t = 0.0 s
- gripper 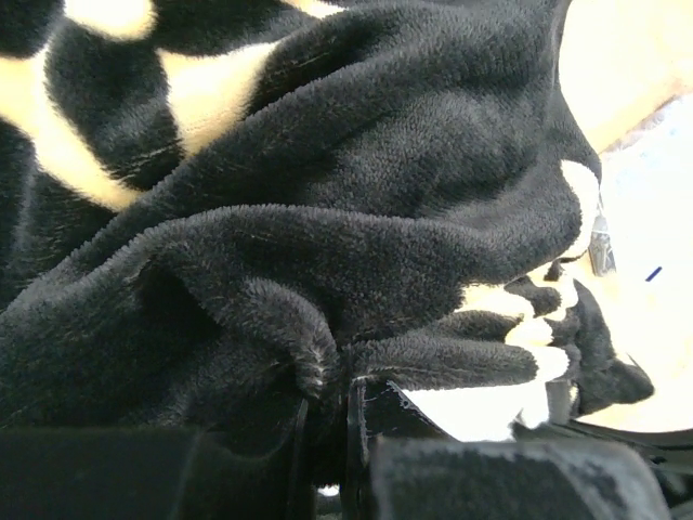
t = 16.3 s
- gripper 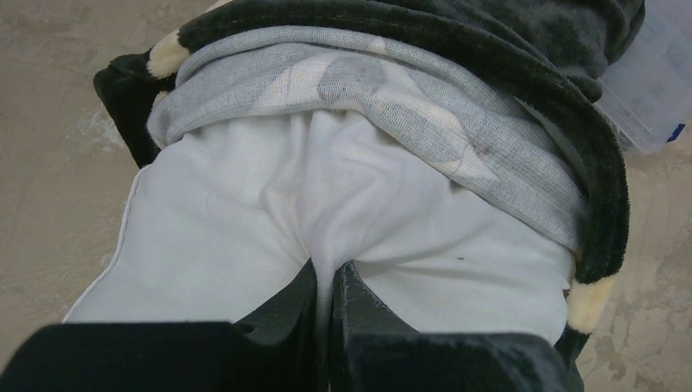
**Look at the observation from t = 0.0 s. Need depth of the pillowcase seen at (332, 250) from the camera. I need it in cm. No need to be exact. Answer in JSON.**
{"estimate_cm": 11}

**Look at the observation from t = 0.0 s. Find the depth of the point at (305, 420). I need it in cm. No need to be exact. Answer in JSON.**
{"estimate_cm": 8}

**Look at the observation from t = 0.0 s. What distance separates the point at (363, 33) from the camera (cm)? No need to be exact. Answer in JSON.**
{"estimate_cm": 15}

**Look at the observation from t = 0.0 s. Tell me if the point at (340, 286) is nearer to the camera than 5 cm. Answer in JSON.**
{"estimate": false}

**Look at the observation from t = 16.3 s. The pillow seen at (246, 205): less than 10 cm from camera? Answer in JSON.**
{"estimate": false}

